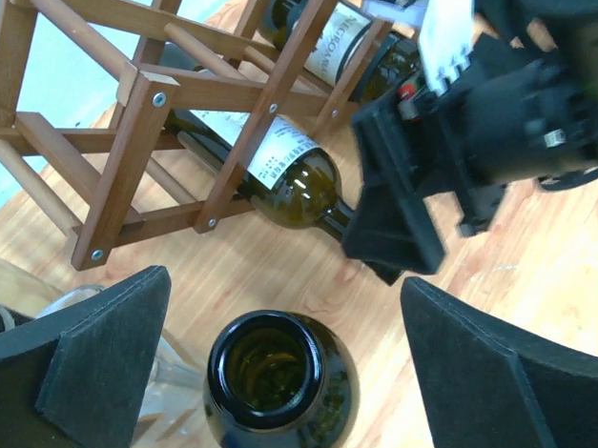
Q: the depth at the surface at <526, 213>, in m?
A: 0.432 metres
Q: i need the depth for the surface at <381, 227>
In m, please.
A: 0.258 metres
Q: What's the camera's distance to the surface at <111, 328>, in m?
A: 0.102 metres
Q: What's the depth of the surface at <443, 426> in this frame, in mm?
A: 108 millimetres
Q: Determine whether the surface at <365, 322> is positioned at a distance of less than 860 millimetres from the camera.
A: yep
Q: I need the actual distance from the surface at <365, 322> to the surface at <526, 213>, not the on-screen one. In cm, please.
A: 20.8 centimetres
